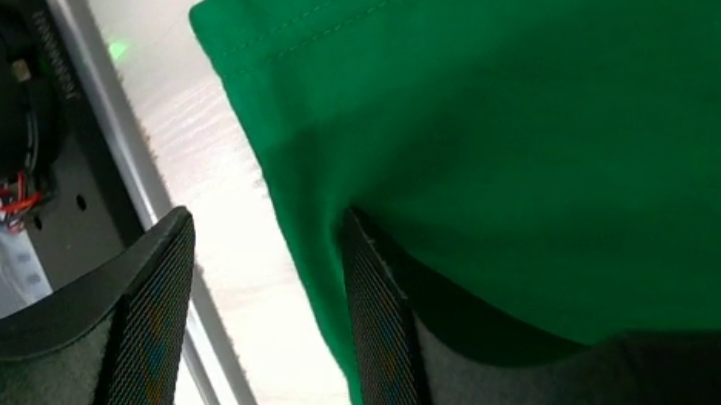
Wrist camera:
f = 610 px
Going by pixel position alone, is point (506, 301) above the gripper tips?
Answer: no
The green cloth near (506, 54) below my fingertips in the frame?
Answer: no
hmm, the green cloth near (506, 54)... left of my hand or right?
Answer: right
